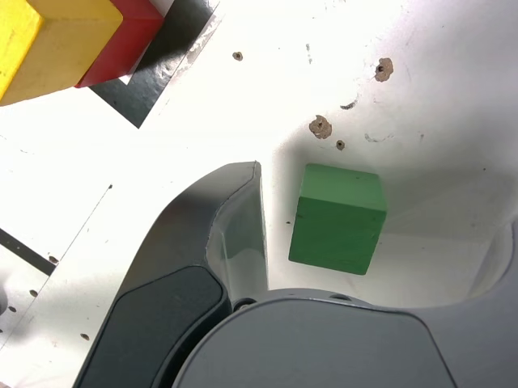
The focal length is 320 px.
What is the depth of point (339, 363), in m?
0.050
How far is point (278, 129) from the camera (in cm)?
17.4
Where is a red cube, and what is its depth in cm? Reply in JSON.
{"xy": [124, 35], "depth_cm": 13.5}
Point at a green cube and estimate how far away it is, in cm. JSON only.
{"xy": [338, 218], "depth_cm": 14.7}
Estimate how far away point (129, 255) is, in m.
0.248
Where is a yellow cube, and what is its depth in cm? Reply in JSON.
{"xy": [45, 39], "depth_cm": 9.6}
